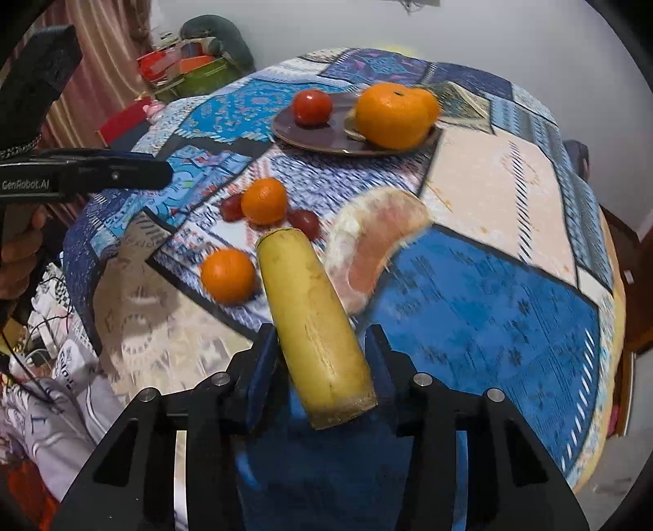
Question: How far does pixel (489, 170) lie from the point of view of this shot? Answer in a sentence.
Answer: The depth is 20.7 cm.

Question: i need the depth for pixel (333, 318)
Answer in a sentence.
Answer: I'd say 10.7 cm.

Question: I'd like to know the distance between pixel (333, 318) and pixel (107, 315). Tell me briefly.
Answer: ~19.9 cm

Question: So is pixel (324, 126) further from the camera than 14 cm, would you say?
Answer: yes

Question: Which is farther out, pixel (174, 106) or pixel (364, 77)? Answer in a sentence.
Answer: It would be pixel (364, 77).

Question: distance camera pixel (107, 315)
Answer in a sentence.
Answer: Its depth is about 16.1 cm.

